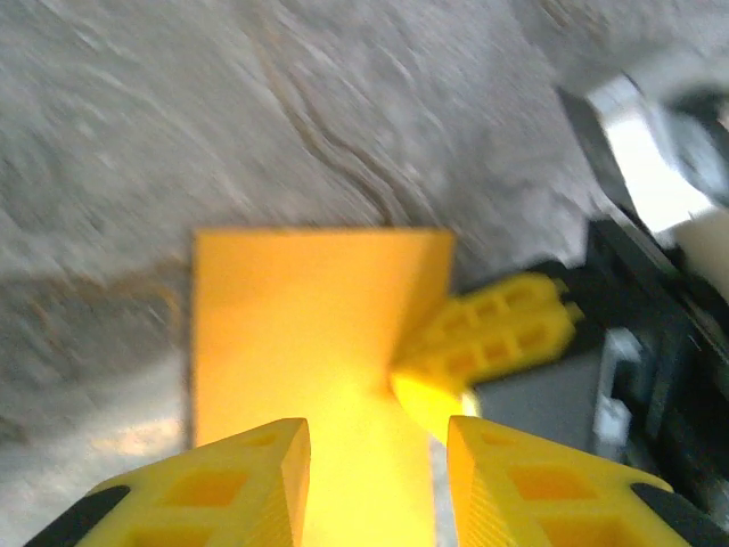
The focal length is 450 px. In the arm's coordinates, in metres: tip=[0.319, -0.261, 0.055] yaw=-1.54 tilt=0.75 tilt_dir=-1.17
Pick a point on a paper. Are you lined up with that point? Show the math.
Paper: pixel (297, 320)
Spot straight below the gripper: (270, 372)
Offset right in the picture ≈ 0.009 m
Offset up in the picture ≈ 0.014 m
Picture right, in the arm's axes = (cos(yaw), sin(yaw)) = (cos(-1.54), sin(-1.54)) = (0.031, -1.000)
Picture up, in the arm's axes = (-sin(yaw), cos(yaw)) = (1.000, 0.031)
Move = offset right · picture right + offset up · picture up = 0.009 · (0.031, -1.000) + 0.014 · (1.000, 0.031) = (0.014, -0.009) m
Target = tip + move = (0.319, -0.261) + (0.014, -0.009) = (0.333, -0.270) m
Distance to move = √(0.014² + (-0.009)²) = 0.017 m
Lined up (within 0.02 m)? 0.017 < 0.02, so yes
